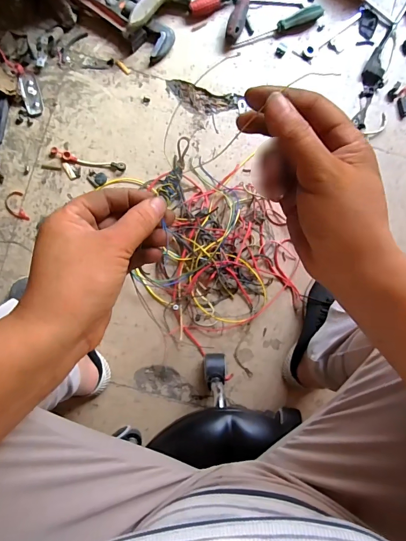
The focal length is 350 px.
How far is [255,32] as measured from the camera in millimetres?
710

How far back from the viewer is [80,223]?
239mm

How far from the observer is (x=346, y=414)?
0.361 m

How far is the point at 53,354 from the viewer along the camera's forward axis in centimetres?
20.4

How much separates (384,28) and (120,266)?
2.663 feet

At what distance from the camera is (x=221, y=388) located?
0.600 metres

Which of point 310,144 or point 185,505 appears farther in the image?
point 185,505

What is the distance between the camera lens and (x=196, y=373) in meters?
0.676

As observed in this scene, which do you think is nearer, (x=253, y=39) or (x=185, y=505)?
(x=185, y=505)

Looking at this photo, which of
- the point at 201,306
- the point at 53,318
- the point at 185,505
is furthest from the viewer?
the point at 201,306

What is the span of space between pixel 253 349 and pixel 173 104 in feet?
1.684

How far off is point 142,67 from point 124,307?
18.68 inches

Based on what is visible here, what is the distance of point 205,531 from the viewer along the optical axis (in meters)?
0.226

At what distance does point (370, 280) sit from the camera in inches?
8.41

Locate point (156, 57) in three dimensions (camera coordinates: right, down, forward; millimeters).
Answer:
(-91, -418, 689)

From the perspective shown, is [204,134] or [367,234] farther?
[204,134]

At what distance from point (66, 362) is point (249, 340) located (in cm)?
51.1

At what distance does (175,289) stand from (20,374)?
483 millimetres

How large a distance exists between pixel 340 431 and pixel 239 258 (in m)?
0.373

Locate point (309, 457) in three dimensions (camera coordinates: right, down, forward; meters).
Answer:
(0.116, 0.204, 0.382)

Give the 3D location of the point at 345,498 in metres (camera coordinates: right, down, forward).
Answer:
(0.140, 0.225, 0.345)

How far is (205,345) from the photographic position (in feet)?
2.212

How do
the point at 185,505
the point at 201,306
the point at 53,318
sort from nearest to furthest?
the point at 53,318
the point at 185,505
the point at 201,306
